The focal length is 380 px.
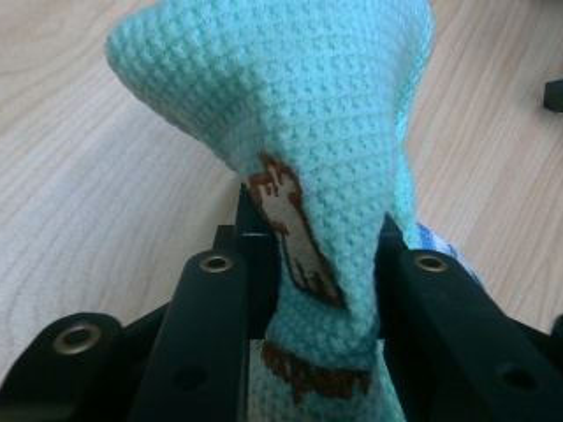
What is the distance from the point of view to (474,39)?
0.212 metres

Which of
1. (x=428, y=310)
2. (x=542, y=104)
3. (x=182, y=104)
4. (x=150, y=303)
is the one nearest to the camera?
(x=428, y=310)

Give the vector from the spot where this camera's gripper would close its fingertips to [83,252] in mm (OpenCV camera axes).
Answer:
(-77, 12, 20)

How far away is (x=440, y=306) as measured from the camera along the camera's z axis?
0.065 meters

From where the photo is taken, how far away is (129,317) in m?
0.128

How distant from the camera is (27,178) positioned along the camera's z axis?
13.5 cm

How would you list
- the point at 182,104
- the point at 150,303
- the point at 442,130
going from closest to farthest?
the point at 182,104, the point at 150,303, the point at 442,130

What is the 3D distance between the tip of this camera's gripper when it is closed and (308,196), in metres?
0.036

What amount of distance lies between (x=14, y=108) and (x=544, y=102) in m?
0.250

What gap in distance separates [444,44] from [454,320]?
0.189m

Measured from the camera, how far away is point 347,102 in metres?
0.078

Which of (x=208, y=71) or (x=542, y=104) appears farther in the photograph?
(x=542, y=104)

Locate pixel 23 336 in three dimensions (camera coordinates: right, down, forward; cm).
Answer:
(-8.2, 4.0, 12.0)

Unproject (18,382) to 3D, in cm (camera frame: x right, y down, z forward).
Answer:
(-3.6, 2.4, 5.1)

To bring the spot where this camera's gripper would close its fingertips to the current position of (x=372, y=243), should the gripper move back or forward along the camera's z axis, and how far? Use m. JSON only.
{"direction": "back", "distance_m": 0.031}

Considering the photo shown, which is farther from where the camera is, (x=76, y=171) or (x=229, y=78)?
(x=76, y=171)

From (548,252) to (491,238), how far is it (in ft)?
0.100

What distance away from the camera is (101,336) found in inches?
2.37

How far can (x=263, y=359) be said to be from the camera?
0.276 feet

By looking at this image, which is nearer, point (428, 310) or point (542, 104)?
point (428, 310)

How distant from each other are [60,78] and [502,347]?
0.555 feet

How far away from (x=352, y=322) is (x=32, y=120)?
13.9 centimetres

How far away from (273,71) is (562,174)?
0.617 ft

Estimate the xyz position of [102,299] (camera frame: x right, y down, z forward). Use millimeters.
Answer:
(-61, 30, 128)

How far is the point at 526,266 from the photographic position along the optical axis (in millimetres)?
173

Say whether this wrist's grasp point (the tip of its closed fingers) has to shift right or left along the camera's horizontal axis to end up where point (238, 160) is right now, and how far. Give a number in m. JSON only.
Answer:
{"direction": "left", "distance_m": 0.018}

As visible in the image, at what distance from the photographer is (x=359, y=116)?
79mm
